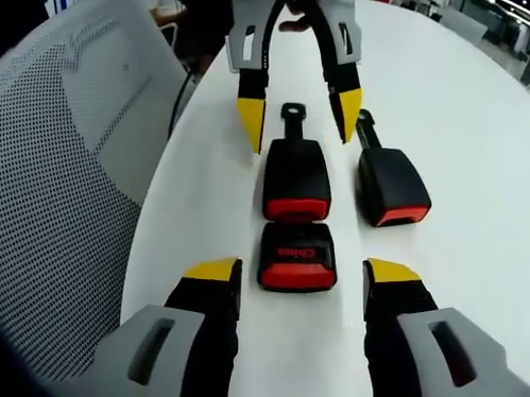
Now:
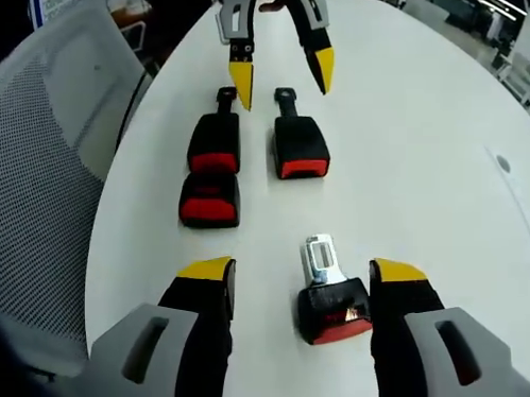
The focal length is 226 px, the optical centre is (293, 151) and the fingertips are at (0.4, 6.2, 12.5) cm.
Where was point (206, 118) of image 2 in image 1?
[276, 144]
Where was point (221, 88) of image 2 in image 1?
[285, 104]
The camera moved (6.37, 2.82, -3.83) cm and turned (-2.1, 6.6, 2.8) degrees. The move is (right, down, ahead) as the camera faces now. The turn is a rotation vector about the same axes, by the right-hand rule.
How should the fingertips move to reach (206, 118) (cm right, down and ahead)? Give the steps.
In image 1: (276, 144)
Lens distortion: too large to triangulate
Depth ≈ 22.6 cm
Right of the camera ≈ -9.3 cm
Down from the camera ≈ -3.6 cm
Offset = (right, down, depth) - fingertips = (-9.3, -3.6, 22.6) - (0.4, 6.2, 12.5) = (-9.7, -9.8, 10.1) cm
If I closed now, would that point be between the fingertips? no
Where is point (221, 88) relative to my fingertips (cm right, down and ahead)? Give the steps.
In image 1: (285, 104)
Lens distortion: too large to triangulate
Depth ≈ 30.1 cm
Right of the camera ≈ -10.3 cm
Down from the camera ≈ -9.0 cm
Offset = (right, down, depth) - fingertips = (-10.3, -9.0, 30.1) - (0.4, 6.2, 12.5) = (-10.7, -15.2, 17.6) cm
If I closed now, would that point be between the fingertips? no
